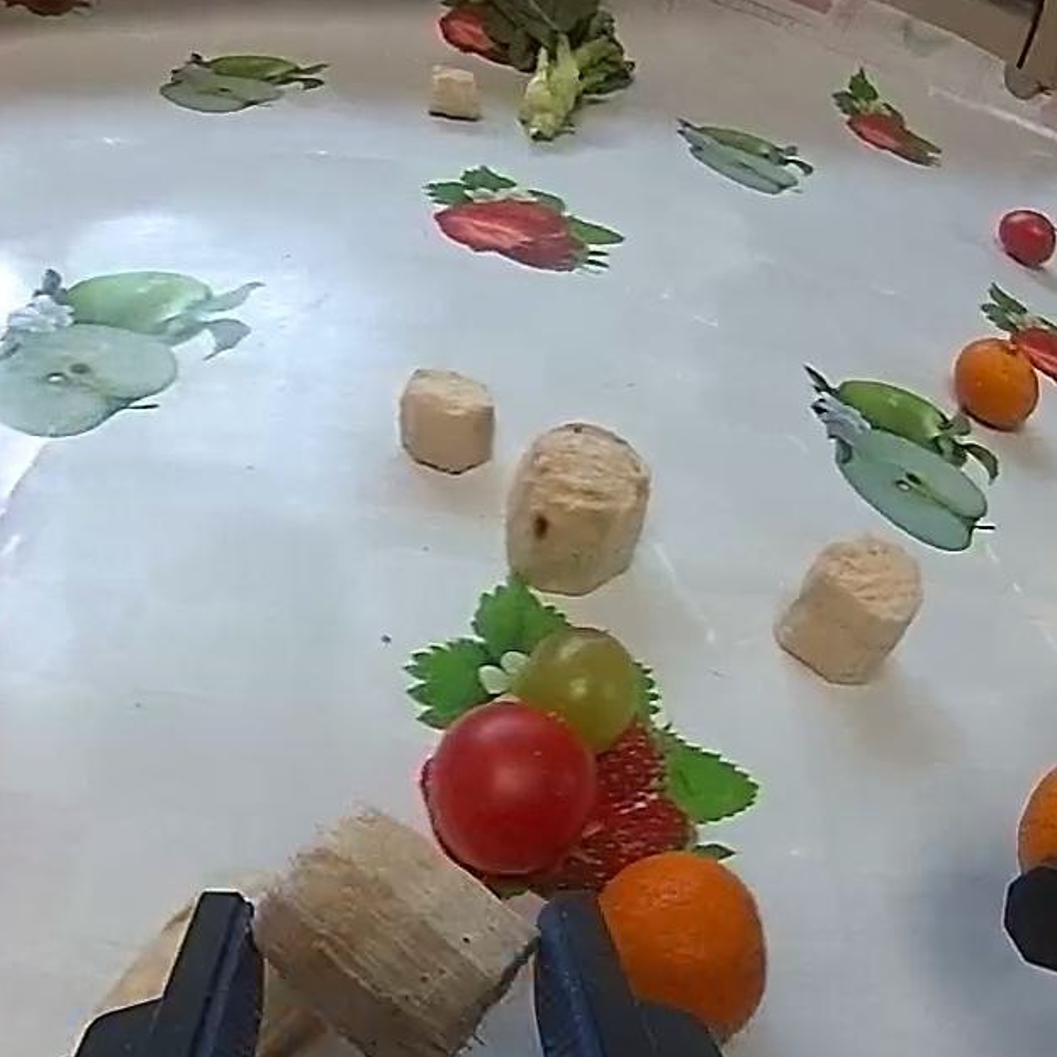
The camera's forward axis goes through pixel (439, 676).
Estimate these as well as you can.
Estimate where the beige corn-cob chunk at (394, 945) is relative to the camera in 3D, returning x, y, z in centimeters with axes x forward, y right, z down.
=> (10.8, 0.0, 3.1)
